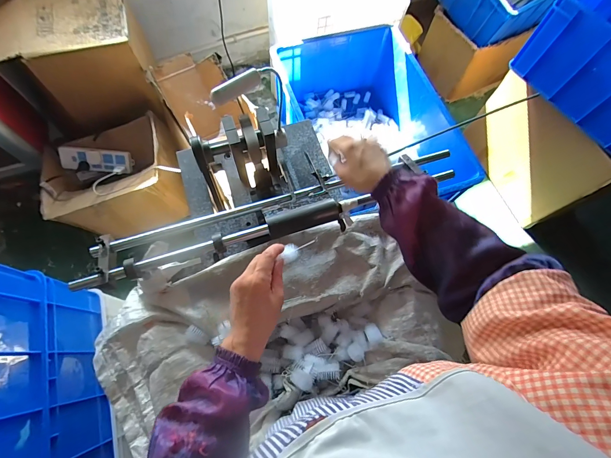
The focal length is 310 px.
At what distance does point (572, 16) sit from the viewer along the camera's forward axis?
771 millimetres

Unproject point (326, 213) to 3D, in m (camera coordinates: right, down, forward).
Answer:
(0.035, -0.026, 0.513)

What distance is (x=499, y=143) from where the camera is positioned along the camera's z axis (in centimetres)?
127.3

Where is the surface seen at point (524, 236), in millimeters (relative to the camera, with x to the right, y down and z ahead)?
(979, 34, 1387)

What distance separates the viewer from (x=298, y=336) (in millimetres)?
583

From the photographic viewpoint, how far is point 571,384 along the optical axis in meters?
0.201

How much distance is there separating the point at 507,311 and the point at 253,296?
27.1 cm

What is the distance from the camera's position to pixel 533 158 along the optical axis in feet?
3.752

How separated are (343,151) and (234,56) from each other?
1.443 meters

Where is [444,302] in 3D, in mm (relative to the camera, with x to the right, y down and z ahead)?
(184, 97, 409)

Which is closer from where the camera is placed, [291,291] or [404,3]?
[291,291]

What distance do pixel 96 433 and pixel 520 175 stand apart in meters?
1.654

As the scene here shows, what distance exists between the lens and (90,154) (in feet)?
3.737

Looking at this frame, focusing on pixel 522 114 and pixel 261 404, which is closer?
pixel 261 404

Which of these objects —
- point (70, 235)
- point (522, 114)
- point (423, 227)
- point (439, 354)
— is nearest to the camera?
point (423, 227)

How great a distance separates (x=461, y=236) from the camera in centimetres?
37.4

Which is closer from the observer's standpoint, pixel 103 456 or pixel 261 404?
pixel 261 404

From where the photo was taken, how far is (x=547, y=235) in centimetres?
128.5

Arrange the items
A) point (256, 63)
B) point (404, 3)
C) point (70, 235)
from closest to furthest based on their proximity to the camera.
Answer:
point (404, 3) < point (70, 235) < point (256, 63)

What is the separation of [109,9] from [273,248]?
110.9 cm

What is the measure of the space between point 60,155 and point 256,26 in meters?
1.001

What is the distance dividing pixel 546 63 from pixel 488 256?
866 mm

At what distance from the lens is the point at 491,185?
144.1 cm
